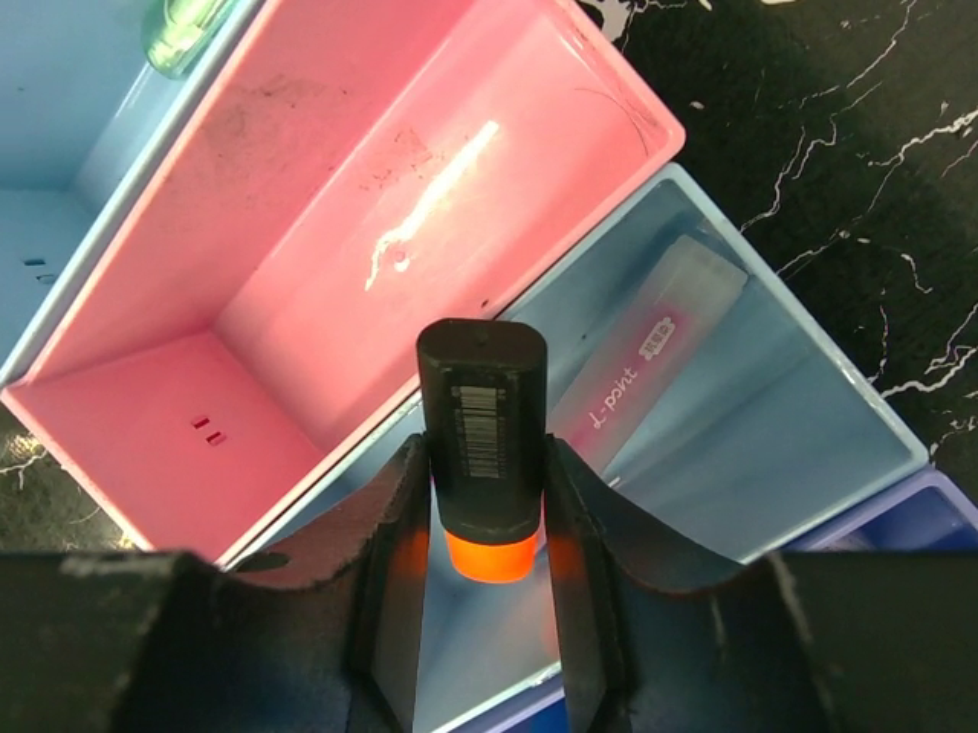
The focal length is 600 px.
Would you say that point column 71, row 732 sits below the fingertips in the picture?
yes
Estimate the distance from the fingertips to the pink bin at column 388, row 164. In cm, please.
9.7
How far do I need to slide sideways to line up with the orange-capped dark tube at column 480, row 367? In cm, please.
left 0.1
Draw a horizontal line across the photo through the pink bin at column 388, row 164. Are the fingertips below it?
yes
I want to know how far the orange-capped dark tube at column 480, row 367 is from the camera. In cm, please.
11.5
